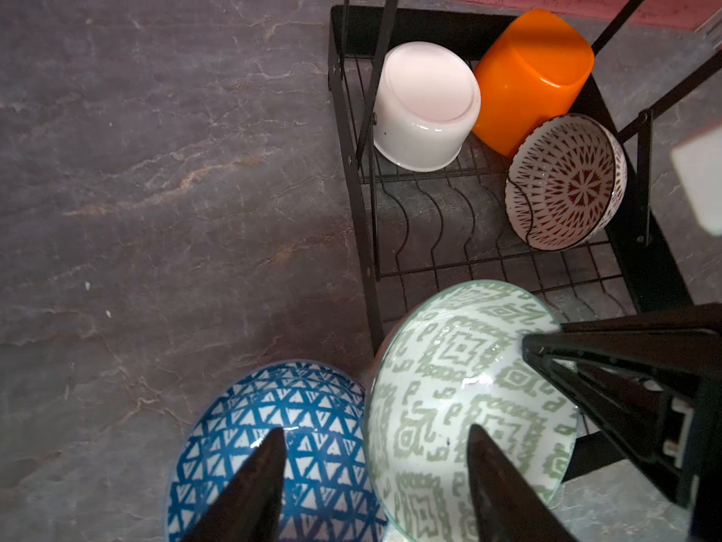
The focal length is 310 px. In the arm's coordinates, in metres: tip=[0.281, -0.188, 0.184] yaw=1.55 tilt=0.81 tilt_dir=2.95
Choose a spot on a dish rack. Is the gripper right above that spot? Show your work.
Dish rack: pixel (435, 235)
Going straight down, the gripper lands at: (359, 430)
Error right in the image ≈ 0.096 m
Error up in the image ≈ 0.152 m
Image right, in the arm's axes = (cos(yaw), sin(yaw)) = (cos(1.55), sin(1.55)) = (0.021, 1.000)
Image up, in the arm's axes = (-sin(yaw), cos(yaw)) = (-1.000, 0.021)
Move = error right * image right + error up * image up = 0.096 * (0.021, 1.000) + 0.152 * (-1.000, 0.021) = (-0.150, 0.099) m
Target = tip + move = (0.281, -0.188) + (-0.150, 0.099) = (0.131, -0.089) m
Distance to move = sqrt((-0.150)^2 + 0.099^2) = 0.180 m
Lined up (within 0.02 m)? 0.180 >= 0.02, so no
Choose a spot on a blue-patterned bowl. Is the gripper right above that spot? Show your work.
Blue-patterned bowl: pixel (299, 396)
Going straight down, the gripper lands at: (359, 430)
Error right in the image ≈ -0.029 m
Error up in the image ≈ 0.009 m
Image right, in the arm's axes = (cos(yaw), sin(yaw)) = (cos(1.55), sin(1.55)) = (0.021, 1.000)
Image up, in the arm's axes = (-sin(yaw), cos(yaw)) = (-1.000, 0.021)
Move = error right * image right + error up * image up = -0.029 * (0.021, 1.000) + 0.009 * (-1.000, 0.021) = (-0.010, -0.029) m
Target = tip + move = (0.281, -0.188) + (-0.010, -0.029) = (0.271, -0.217) m
Distance to move = sqrt((-0.010)^2 + (-0.029)^2) = 0.031 m
Lined up (within 0.02 m)? 0.031 >= 0.02, so no
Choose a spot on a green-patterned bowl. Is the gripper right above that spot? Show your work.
Green-patterned bowl: pixel (456, 379)
Going straight down, the gripper lands at: (359, 430)
Error right in the image ≈ 0.068 m
Error up in the image ≈ 0.019 m
Image right, in the arm's axes = (cos(yaw), sin(yaw)) = (cos(1.55), sin(1.55)) = (0.021, 1.000)
Image up, in the arm's axes = (-sin(yaw), cos(yaw)) = (-1.000, 0.021)
Move = error right * image right + error up * image up = 0.068 * (0.021, 1.000) + 0.019 * (-1.000, 0.021) = (-0.018, 0.068) m
Target = tip + move = (0.281, -0.188) + (-0.018, 0.068) = (0.263, -0.120) m
Distance to move = sqrt((-0.018)^2 + 0.068^2) = 0.070 m
Lined up (within 0.02 m)? 0.070 >= 0.02, so no
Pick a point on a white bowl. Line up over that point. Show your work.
White bowl: pixel (429, 98)
Going straight down, the gripper lands at: (359, 430)
Error right in the image ≈ 0.067 m
Error up in the image ≈ 0.238 m
Image right, in the arm's axes = (cos(yaw), sin(yaw)) = (cos(1.55), sin(1.55)) = (0.021, 1.000)
Image up, in the arm's axes = (-sin(yaw), cos(yaw)) = (-1.000, 0.021)
Move = error right * image right + error up * image up = 0.067 * (0.021, 1.000) + 0.238 * (-1.000, 0.021) = (-0.237, 0.072) m
Target = tip + move = (0.281, -0.188) + (-0.237, 0.072) = (0.044, -0.116) m
Distance to move = sqrt((-0.237)^2 + 0.072^2) = 0.248 m
Already lined up (within 0.02 m)? 0.248 >= 0.02, so no
